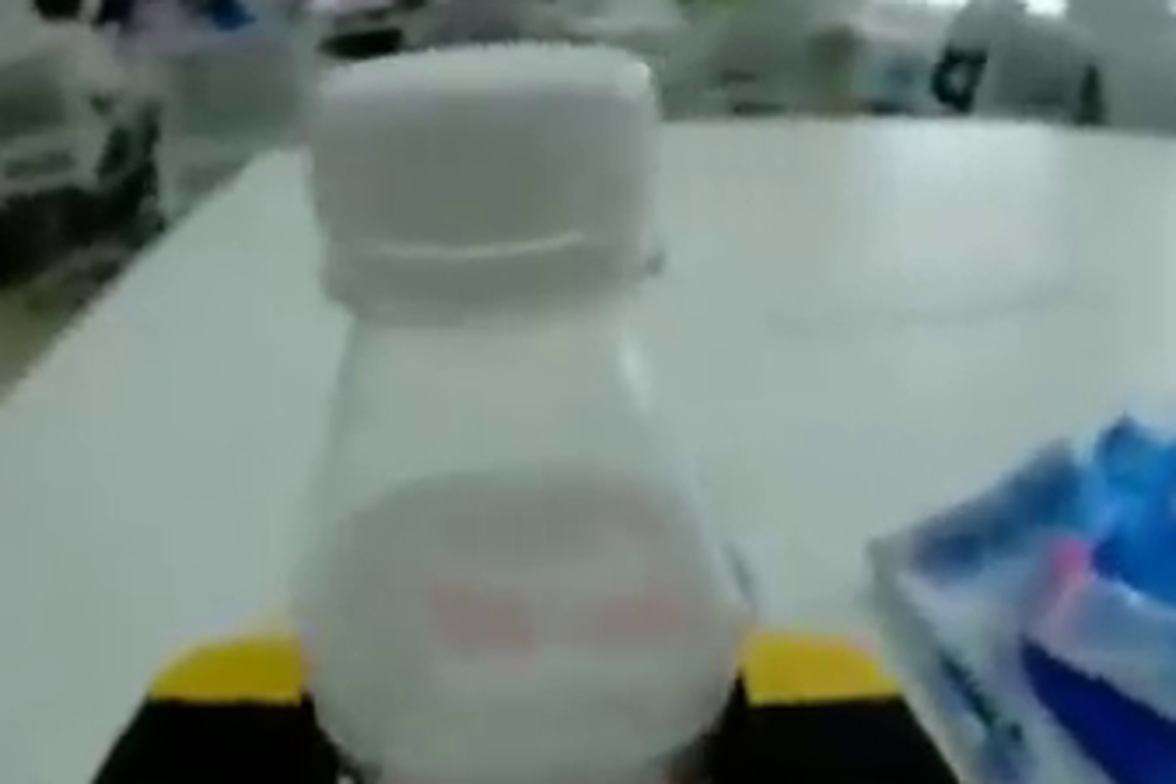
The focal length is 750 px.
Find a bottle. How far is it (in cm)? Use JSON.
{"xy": [519, 596], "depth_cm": 6.8}
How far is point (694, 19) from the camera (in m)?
3.099
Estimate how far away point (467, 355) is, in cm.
6.6
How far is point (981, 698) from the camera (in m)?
0.156
